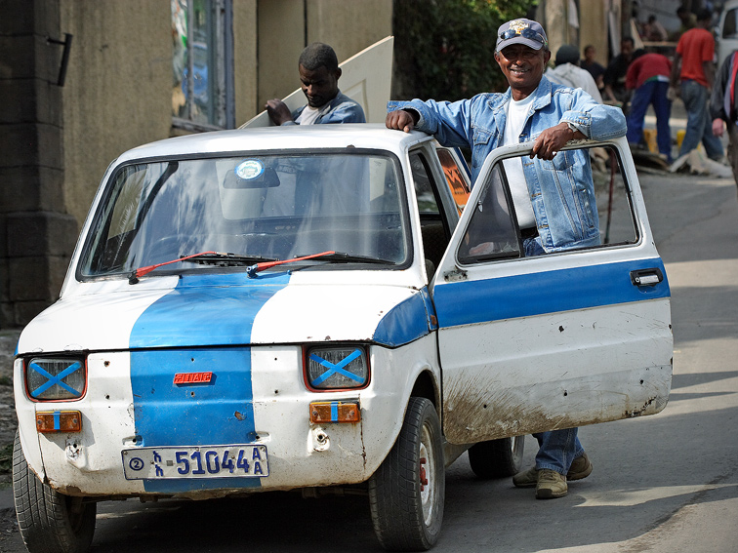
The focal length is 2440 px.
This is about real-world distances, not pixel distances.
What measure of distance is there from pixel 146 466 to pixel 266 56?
79.1 ft

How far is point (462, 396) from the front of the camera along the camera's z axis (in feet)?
32.3

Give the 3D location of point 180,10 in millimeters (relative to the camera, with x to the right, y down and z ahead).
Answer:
(-2069, -2919, 26658)

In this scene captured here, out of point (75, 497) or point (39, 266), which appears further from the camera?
point (39, 266)

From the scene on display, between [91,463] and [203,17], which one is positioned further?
[203,17]

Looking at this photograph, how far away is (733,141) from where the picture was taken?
26.0 metres

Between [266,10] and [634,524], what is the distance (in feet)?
76.1

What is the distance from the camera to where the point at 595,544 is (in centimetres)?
921

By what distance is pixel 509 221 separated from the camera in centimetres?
1062

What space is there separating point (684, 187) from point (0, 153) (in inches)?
721

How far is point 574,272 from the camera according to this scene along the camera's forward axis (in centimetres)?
1019

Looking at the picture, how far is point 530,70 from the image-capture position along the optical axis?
37.2ft

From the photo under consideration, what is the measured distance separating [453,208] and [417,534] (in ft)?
9.27

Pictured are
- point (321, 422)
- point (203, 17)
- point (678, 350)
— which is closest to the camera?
point (321, 422)

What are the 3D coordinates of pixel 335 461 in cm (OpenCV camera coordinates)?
(-12, 66, 862)

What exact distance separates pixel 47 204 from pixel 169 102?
494 centimetres

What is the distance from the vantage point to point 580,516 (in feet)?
33.6

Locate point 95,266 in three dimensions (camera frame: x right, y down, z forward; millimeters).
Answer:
(-1185, -42, 10531)

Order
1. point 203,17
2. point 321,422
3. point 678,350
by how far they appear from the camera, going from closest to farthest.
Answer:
point 321,422 < point 678,350 < point 203,17

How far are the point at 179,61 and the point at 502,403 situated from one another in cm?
1706

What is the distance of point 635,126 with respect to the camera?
4197 centimetres

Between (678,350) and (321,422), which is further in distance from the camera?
(678,350)

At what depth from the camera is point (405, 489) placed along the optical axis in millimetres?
8845
